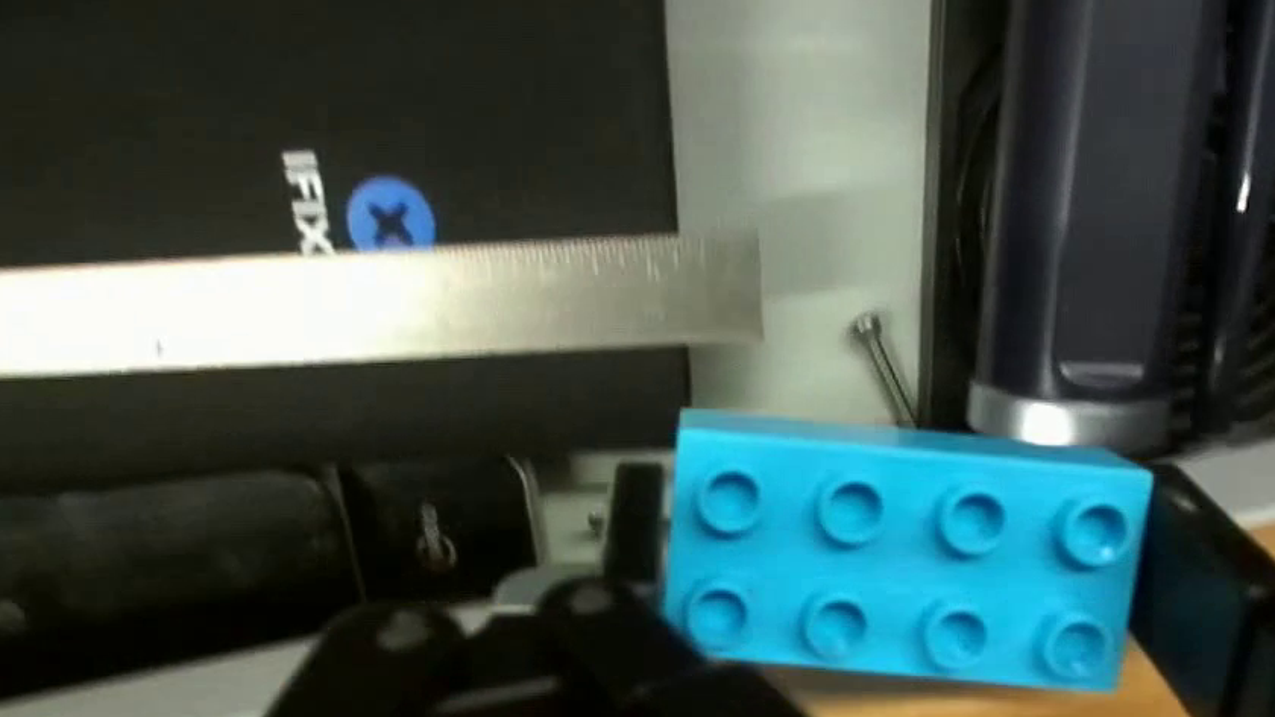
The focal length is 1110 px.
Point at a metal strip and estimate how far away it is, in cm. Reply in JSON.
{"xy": [601, 292], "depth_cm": 27.0}
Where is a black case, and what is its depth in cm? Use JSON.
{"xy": [75, 76], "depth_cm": 25.7}
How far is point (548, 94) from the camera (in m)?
0.26
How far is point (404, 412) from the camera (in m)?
0.28
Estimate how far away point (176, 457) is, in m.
0.29
